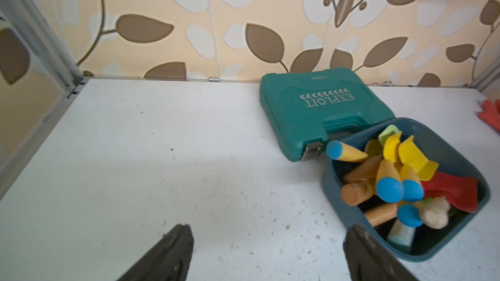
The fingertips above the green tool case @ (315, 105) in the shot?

No.

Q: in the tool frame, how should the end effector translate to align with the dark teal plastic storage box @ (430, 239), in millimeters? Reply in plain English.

Adjust 206 millimeters to the right and 140 millimeters down.

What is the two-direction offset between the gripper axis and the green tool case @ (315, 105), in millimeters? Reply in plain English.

The alignment correction needed for the green tool case @ (315, 105) in the gripper frame is 91 millimeters to the right and 42 millimeters down.

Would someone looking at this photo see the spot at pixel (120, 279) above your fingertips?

No.

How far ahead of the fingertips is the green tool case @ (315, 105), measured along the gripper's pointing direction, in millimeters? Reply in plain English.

286 millimeters or so.

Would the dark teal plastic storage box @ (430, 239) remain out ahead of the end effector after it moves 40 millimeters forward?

yes

